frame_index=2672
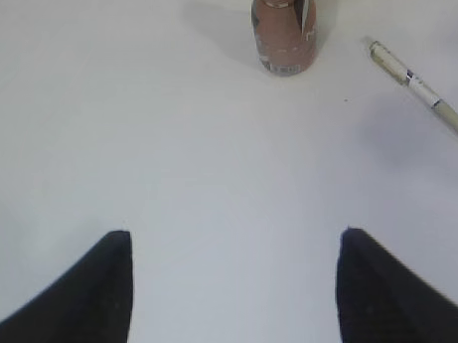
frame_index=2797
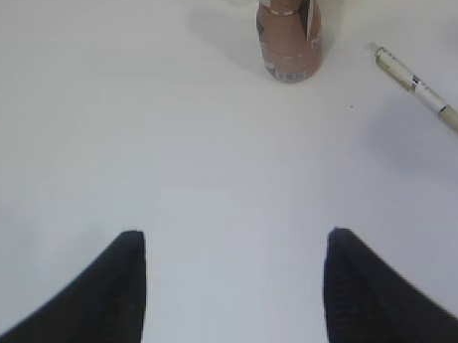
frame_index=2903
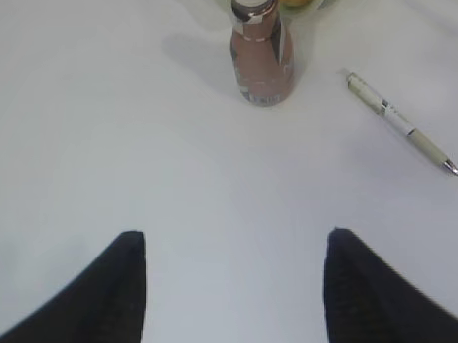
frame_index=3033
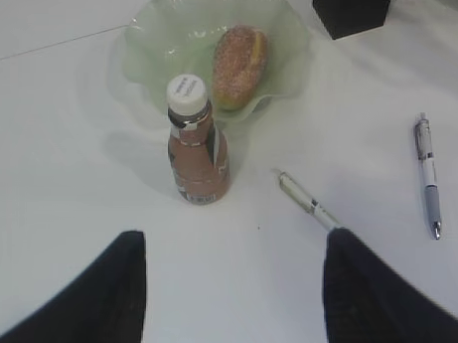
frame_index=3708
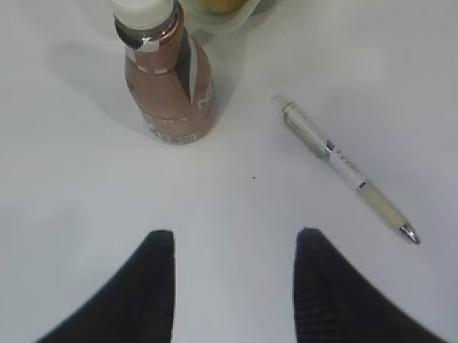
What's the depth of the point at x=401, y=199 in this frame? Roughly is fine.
36 cm.
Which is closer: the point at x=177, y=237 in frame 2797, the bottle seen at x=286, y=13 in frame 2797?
The bottle seen at x=286, y=13 in frame 2797.
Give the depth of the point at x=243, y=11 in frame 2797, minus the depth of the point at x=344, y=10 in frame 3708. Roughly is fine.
11 cm.
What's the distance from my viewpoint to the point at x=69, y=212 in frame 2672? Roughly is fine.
49 cm.
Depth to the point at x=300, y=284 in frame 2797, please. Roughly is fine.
43 cm.
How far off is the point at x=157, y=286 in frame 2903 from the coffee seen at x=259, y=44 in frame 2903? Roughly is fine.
24 cm.
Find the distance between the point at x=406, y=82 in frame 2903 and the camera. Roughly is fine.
48 cm.
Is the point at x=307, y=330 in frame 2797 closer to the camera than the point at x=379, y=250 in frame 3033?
Yep.
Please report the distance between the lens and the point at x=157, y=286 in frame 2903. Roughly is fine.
46 cm.
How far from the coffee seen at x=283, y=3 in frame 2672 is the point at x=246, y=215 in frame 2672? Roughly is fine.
19 cm.
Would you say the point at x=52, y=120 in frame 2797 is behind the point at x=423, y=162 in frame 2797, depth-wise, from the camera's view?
Yep.
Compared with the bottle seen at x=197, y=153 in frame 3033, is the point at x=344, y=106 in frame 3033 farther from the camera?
Yep.
